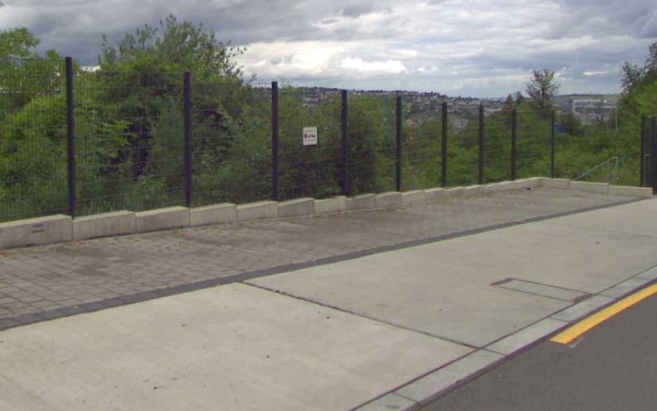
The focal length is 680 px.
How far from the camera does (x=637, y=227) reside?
12.5 meters

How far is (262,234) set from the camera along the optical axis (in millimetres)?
9261

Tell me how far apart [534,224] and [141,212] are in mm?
6458

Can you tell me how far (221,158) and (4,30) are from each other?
1214cm

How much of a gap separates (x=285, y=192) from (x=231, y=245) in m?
4.36

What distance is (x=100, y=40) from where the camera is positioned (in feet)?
44.6

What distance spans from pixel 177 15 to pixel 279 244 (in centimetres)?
1609

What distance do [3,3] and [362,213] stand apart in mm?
13679

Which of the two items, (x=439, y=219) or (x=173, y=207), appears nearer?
(x=173, y=207)

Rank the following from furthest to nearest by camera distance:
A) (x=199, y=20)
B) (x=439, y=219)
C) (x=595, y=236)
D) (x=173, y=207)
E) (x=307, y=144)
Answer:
(x=199, y=20) > (x=307, y=144) > (x=439, y=219) > (x=595, y=236) > (x=173, y=207)

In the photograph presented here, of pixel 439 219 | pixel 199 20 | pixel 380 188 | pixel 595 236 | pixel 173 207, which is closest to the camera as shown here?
pixel 173 207

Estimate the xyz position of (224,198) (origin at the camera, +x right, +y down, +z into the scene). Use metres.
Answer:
(-1.73, -0.10, 11.13)

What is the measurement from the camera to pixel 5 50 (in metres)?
18.2

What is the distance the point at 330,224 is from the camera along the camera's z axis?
10.5m

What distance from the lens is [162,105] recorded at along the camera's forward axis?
37.5 feet

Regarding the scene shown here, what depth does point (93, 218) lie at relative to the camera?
331 inches

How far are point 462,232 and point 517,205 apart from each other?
15.2 ft

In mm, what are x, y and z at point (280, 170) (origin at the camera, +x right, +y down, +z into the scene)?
(-925, -626, 12779)

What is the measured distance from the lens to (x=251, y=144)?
11932 millimetres

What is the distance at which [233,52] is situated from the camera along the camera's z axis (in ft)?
73.9

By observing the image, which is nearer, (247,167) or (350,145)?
(247,167)

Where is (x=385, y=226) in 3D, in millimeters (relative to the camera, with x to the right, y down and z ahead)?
(821, 303, 10661)

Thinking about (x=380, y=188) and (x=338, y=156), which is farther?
(x=380, y=188)
